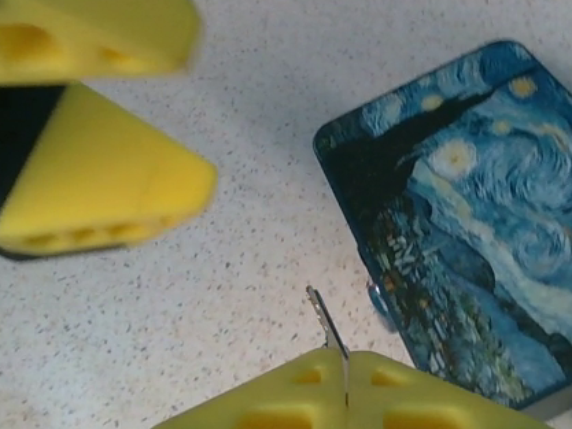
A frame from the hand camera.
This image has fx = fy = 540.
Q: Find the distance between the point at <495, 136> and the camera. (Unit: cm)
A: About 25.5 cm from the camera.
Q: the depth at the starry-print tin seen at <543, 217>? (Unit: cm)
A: 22.6 cm from the camera.
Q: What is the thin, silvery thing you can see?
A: a slim metal piece, held in the gripper
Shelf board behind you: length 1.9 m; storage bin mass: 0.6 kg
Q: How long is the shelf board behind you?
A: The shelf board behind me is 1.9 m long.
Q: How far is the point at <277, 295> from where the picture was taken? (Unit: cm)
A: Depth: 34.4 cm.
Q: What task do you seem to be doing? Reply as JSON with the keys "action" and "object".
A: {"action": "gripping", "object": "thin metal piece"}
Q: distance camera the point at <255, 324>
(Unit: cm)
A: Looks like 34.0 cm.
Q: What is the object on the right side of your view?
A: a case with a painting on its lid
